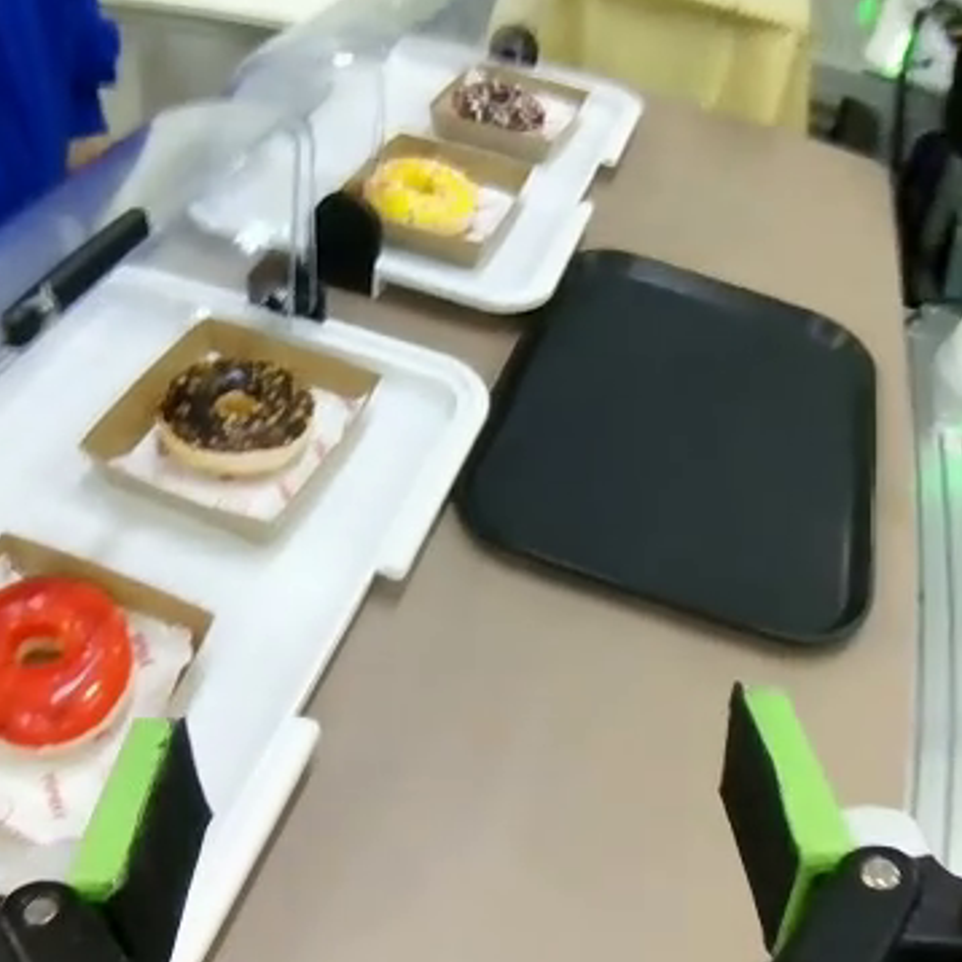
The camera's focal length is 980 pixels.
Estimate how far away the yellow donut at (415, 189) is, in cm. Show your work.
Actual span ~ 8.9 cm
Edge pixels: (370, 179), (477, 207)
Span in pixels = sqrt((477 - 370)**2 + (207 - 179)**2) = 111 px
Depth = focal length * actual span / span in pixels = 980 * 8.9 / 111 = 78.6 cm
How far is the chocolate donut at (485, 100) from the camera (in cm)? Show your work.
Actual span ~ 9.4 cm
Edge pixels: (454, 92), (545, 115)
Span in pixels = sqrt((545 - 454)**2 + (115 - 92)**2) = 94 px
Depth = focal length * actual span / span in pixels = 980 * 9.4 / 94 = 98.0 cm
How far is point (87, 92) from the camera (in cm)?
89.2
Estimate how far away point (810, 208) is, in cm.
90.5
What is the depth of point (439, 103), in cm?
91.2
